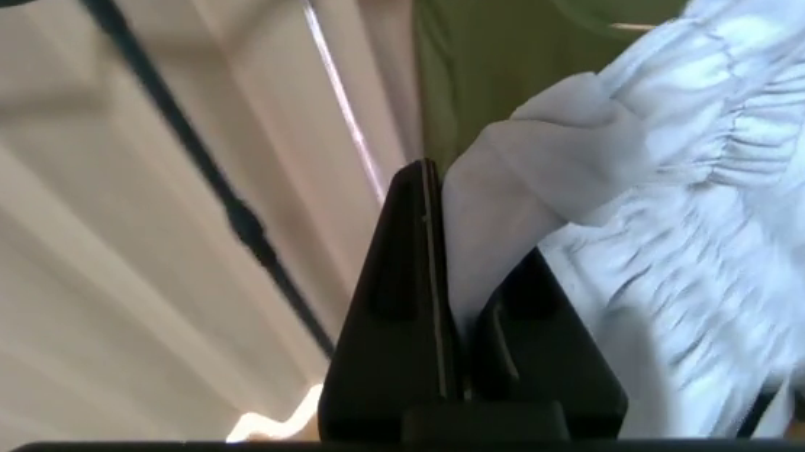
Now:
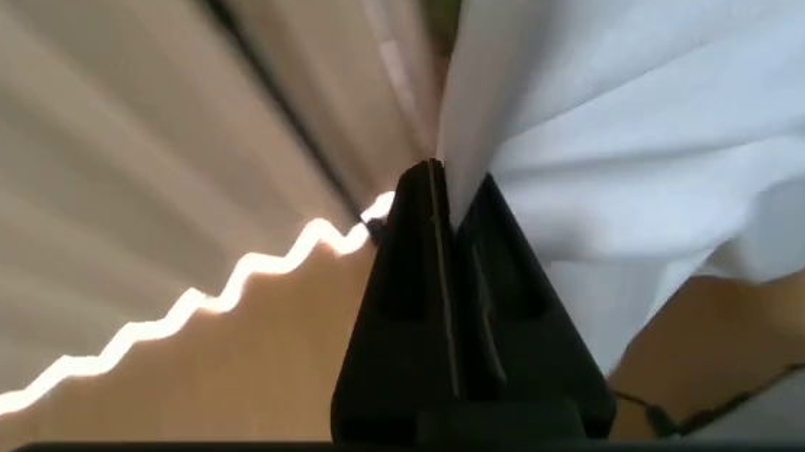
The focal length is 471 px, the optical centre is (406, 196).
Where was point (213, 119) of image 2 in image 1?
[240, 298]
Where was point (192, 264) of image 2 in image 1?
[196, 418]
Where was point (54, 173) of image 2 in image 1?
[91, 339]
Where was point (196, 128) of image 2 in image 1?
[223, 305]
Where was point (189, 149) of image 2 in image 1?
[213, 322]
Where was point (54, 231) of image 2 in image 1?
[77, 388]
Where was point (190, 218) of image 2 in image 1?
[203, 380]
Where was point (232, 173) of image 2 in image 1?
[249, 342]
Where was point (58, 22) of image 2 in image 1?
[128, 227]
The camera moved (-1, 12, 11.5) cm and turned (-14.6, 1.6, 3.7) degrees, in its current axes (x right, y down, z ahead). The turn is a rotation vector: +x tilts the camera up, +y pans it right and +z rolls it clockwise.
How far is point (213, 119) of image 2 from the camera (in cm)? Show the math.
Match in image 1: (240, 298)
Lens distortion: small
With the camera's turn undone = (240, 298) rotated by (14.6, -1.6, -3.7) degrees = (232, 188)
Parallax in y = 188 − 119 = 69 px
Pixels from centre = 188 − 196 = -8 px
Depth = (focal length × move down − pixels from centre × move ahead) ÷ parallax = (471 × 12 − (-8) × 11.5) ÷ 69 = (5652 − (-92)) ÷ 69 = 5744 ÷ 69 = 83.2 cm
